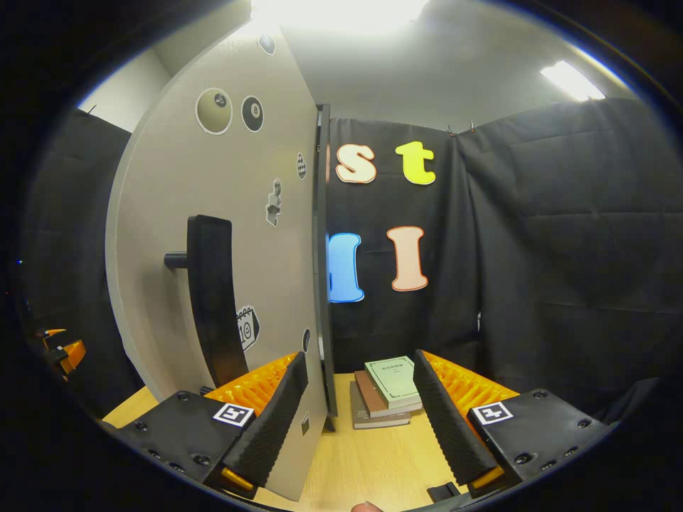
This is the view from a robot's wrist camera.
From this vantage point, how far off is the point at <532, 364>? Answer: 20.7 in
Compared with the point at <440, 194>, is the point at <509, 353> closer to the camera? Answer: yep
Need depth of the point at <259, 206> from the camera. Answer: 8.7 in
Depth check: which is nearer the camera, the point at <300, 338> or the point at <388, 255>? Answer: the point at <300, 338>
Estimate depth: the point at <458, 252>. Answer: 36.6 in
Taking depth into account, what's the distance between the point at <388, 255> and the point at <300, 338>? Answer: 26.8 in
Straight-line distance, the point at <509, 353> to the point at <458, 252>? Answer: 22.1 in
